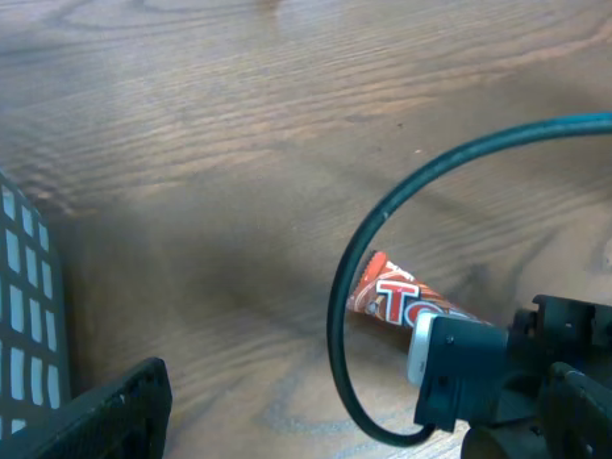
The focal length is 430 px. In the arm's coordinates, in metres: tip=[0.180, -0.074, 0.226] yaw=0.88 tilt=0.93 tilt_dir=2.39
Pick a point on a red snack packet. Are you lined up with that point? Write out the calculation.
Red snack packet: pixel (390, 295)
Spot straight below the gripper: (326, 430)
Gap right in the picture ≈ 0.044 m
Gap up in the picture ≈ 0.093 m
Picture right, in the arm's axes = (cos(yaw), sin(yaw)) = (cos(0.88), sin(0.88)) = (0.637, 0.771)
Picture up, in the arm's axes = (-sin(yaw), cos(yaw)) = (-0.771, 0.637)
Move = gap right × picture right + gap up × picture up = 0.044 × (0.637, 0.771) + 0.093 × (-0.771, 0.637) = (-0.044, 0.093) m
New position = tip + move = (0.180, -0.074) + (-0.044, 0.093) = (0.136, 0.019) m
Length of the move = √((-0.044)² + 0.093²) = 0.103 m
Lined up (within 0.02 m)? 0.103 ≥ 0.02, so no
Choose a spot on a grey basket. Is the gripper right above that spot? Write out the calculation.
Grey basket: pixel (1, 372)
Spot straight below the gripper: (326, 430)
Gap right in the picture ≈ -0.158 m
Gap up in the picture ≈ 0.019 m
Picture right, in the arm's axes = (cos(yaw), sin(yaw)) = (cos(0.88), sin(0.88)) = (0.637, 0.771)
Picture up, in the arm's axes = (-sin(yaw), cos(yaw)) = (-0.771, 0.637)
Move = gap right × picture right + gap up × picture up = -0.158 × (0.637, 0.771) + 0.019 × (-0.771, 0.637) = (-0.115, -0.110) m
New position = tip + move = (0.180, -0.074) + (-0.115, -0.110) = (0.065, -0.184) m
Length of the move = √((-0.115)² + (-0.110)²) = 0.159 m
Lined up (within 0.02 m)? 0.159 ≥ 0.02, so no
